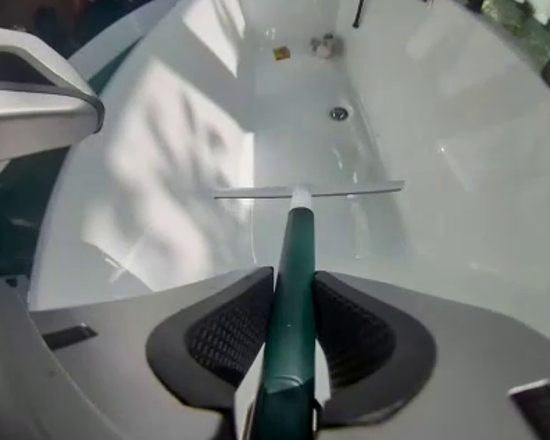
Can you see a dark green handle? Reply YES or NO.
YES
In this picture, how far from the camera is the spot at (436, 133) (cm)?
33.3 centimeters
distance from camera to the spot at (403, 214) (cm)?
49.0 centimeters
